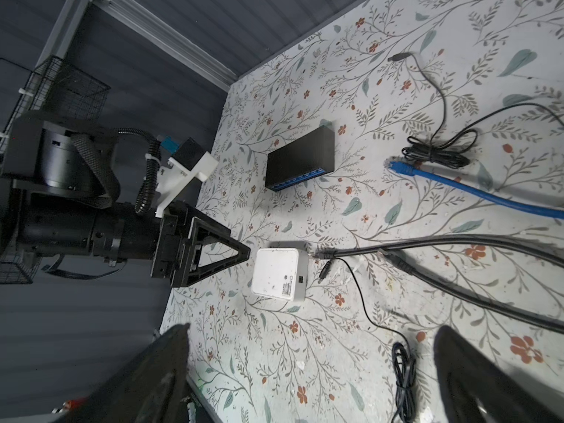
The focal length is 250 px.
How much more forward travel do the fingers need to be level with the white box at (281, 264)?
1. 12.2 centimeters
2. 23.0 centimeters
2
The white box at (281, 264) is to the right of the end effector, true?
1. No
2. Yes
1
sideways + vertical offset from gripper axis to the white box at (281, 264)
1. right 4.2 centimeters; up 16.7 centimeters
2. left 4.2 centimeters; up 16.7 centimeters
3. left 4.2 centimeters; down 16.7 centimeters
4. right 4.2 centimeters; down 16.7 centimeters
3
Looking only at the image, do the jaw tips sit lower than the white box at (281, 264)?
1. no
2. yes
2
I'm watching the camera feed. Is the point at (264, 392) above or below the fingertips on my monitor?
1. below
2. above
1
